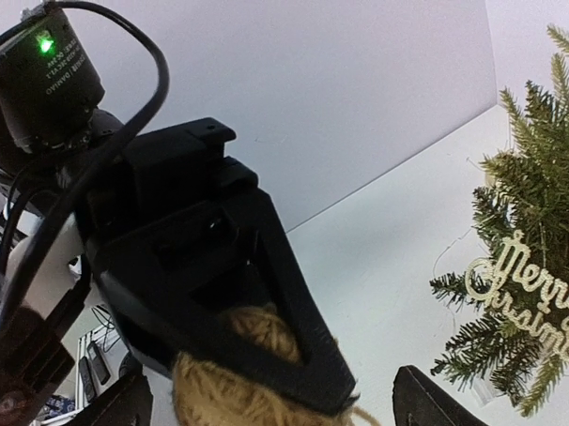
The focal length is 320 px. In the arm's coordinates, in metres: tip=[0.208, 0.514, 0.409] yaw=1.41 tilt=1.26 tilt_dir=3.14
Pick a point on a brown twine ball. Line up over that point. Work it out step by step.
Brown twine ball: at (227, 412)
Going straight down, the gripper lands at: (272, 390)
Error right in the image ≈ -0.002 m
Error up in the image ≈ -0.011 m
Image right, in the arm's axes = (cos(yaw), sin(yaw)) = (cos(1.41), sin(1.41)) = (0.160, 0.987)
Image up, in the arm's axes = (-sin(yaw), cos(yaw)) = (-0.987, 0.160)
Move = error right × image right + error up × image up = -0.002 × (0.160, 0.987) + (-0.011) × (-0.987, 0.160) = (0.011, -0.004) m
Goal = tip + move = (0.208, 0.514) + (0.011, -0.004) = (0.219, 0.510) m
Length of the move = √(0.011² + (-0.004)²) = 0.012 m
Lined up already (within 0.02 m)? 0.012 < 0.02, so yes
